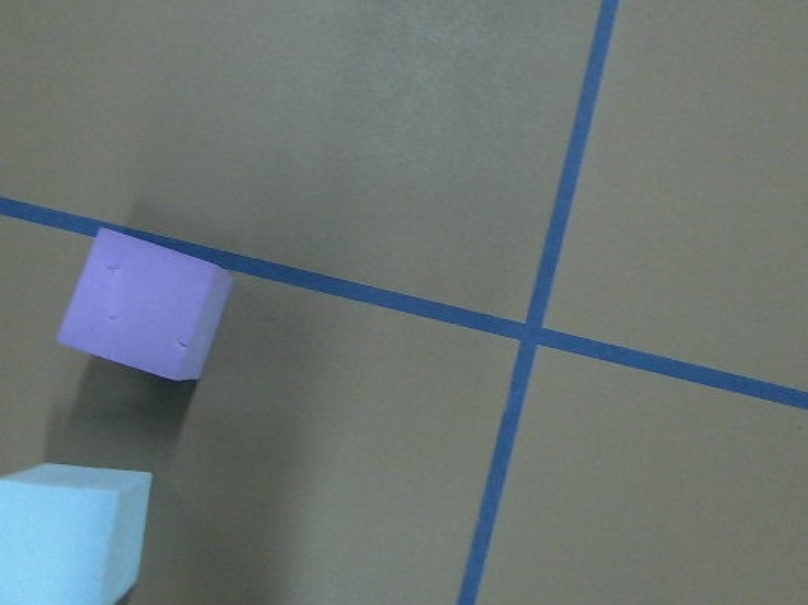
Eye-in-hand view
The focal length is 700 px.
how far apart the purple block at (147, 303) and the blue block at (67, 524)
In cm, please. 10.8
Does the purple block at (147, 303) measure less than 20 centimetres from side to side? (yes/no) yes
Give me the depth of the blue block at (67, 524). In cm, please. 32.2
